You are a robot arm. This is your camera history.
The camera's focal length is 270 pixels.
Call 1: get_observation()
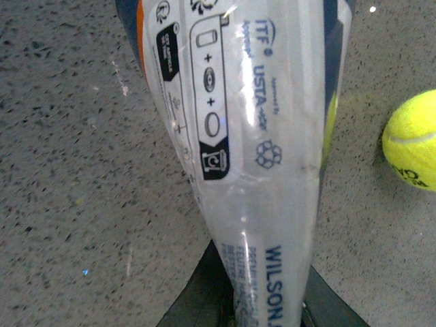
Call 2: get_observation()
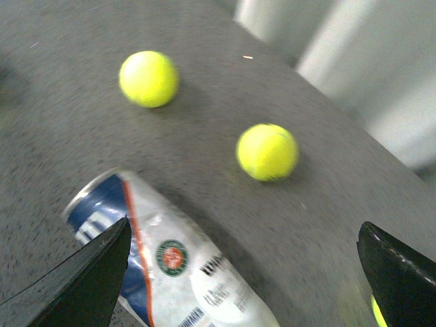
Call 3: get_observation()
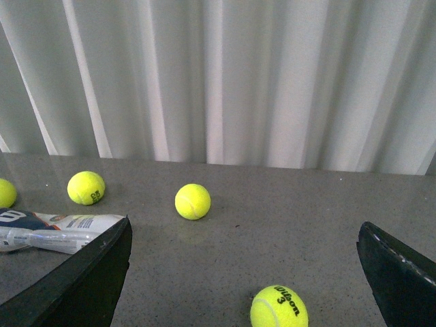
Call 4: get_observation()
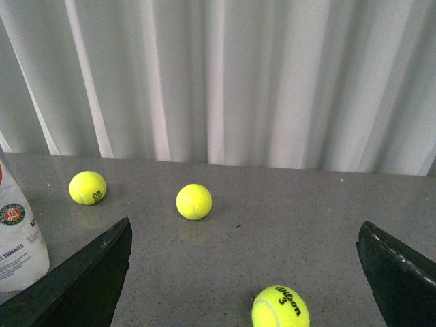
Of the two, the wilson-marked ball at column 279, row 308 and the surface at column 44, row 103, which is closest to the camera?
The wilson-marked ball at column 279, row 308, it seems.
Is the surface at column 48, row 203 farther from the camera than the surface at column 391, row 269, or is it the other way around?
I'd go with the surface at column 48, row 203.
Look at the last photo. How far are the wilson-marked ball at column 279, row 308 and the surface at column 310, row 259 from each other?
roughly 16.6 centimeters
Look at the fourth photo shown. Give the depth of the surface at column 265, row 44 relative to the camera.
Depth: 58.6 centimeters.
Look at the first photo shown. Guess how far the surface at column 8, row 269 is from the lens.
Approximately 12.1 centimeters.
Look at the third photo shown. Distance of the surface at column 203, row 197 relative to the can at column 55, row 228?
About 24.0 centimeters.
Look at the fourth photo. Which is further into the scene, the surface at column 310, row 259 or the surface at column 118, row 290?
Probably the surface at column 310, row 259.
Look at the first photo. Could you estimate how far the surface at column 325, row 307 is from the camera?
Around 6.1 centimeters.
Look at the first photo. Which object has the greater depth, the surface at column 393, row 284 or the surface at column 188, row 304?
Looks like the surface at column 393, row 284.
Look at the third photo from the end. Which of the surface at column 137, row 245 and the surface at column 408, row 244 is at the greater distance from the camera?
I think the surface at column 408, row 244.
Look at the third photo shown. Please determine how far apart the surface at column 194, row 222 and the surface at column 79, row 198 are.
I'd say 23.2 centimeters.
